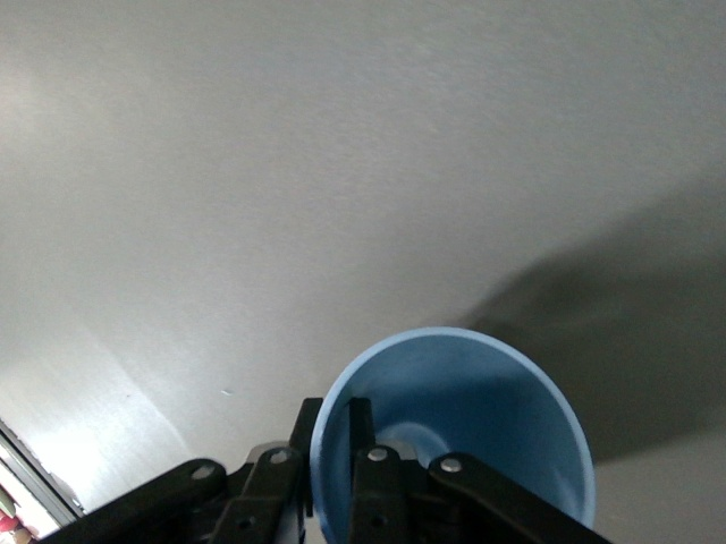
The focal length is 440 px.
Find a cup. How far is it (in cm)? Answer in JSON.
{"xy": [498, 408], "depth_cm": 16.4}
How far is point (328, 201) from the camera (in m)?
0.190
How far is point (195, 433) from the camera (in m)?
0.397
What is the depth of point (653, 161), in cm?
12.2
